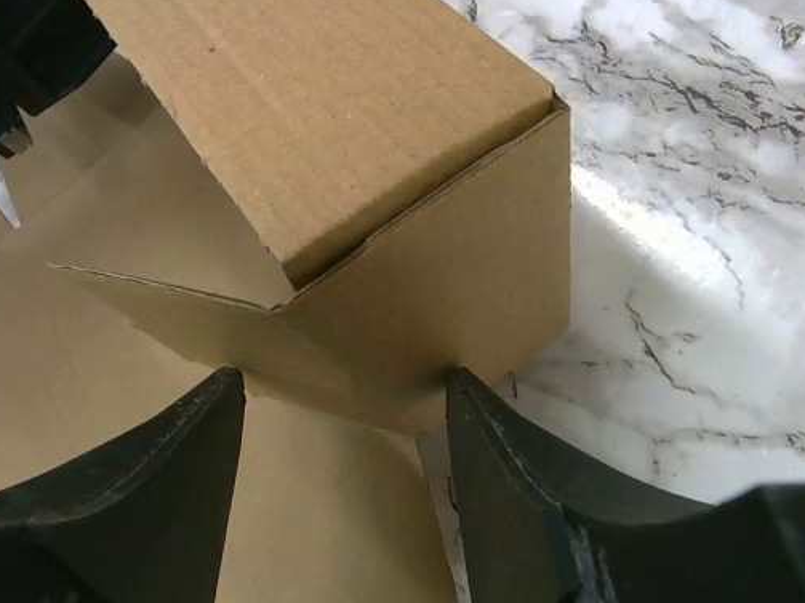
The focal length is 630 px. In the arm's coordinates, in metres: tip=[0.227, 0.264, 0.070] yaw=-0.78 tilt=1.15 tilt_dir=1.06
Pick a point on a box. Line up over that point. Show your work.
Box: pixel (333, 218)
Where the gripper would land: (341, 383)
Error right in the image ≈ 0.033 m
Error up in the image ≈ 0.020 m
Image right, in the arm's axes = (cos(yaw), sin(yaw)) = (cos(-0.78), sin(-0.78)) = (0.711, -0.703)
Image up, in the arm's axes = (-sin(yaw), cos(yaw)) = (0.703, 0.711)
Move = error right × image right + error up × image up = 0.033 × (0.711, -0.703) + 0.020 × (0.703, 0.711) = (0.038, -0.009) m
New position = tip + move = (0.227, 0.264) + (0.038, -0.009) = (0.265, 0.255) m
Distance to move = √(0.038² + (-0.009)²) = 0.039 m
Already lined up (within 0.02 m)? 0.039 ≥ 0.02, so no
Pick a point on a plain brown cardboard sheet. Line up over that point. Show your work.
Plain brown cardboard sheet: pixel (336, 578)
Where the gripper would land: (341, 383)
Error right in the image ≈ -0.034 m
Error up in the image ≈ -0.056 m
Image right, in the arm's axes = (cos(yaw), sin(yaw)) = (cos(-0.78), sin(-0.78)) = (0.711, -0.703)
Image up, in the arm's axes = (-sin(yaw), cos(yaw)) = (0.703, 0.711)
Move = error right × image right + error up × image up = -0.034 × (0.711, -0.703) + (-0.056) × (0.703, 0.711) = (-0.064, -0.016) m
New position = tip + move = (0.227, 0.264) + (-0.064, -0.016) = (0.163, 0.248) m
Distance to move = √((-0.064)² + (-0.016)²) = 0.066 m
Already lined up (within 0.02 m)? 0.066 ≥ 0.02, so no
